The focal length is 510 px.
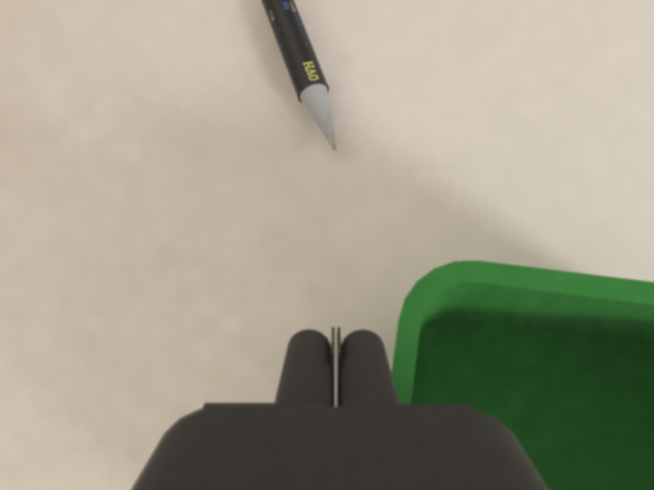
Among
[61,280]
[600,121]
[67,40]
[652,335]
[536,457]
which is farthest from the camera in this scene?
[67,40]

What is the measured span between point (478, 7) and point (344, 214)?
0.123 metres

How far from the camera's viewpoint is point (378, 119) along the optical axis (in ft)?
0.799

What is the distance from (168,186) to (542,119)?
0.179 m

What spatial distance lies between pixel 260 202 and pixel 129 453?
125 mm

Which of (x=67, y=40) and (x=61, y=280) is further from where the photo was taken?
(x=67, y=40)

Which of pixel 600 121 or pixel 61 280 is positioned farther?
pixel 61 280

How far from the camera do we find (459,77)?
242 mm

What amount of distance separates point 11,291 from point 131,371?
0.254 feet

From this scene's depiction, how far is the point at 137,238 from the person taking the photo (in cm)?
24.7

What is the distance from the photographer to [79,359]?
23.6cm

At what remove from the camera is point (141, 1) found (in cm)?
28.3

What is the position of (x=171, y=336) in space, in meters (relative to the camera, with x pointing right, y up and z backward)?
(-0.071, -0.042, -0.232)

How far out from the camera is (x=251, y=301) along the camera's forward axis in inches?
9.07

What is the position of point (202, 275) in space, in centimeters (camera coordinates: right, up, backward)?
(-5.8, -1.4, -23.7)

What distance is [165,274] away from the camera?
24.0 cm

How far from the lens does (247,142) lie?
251 millimetres
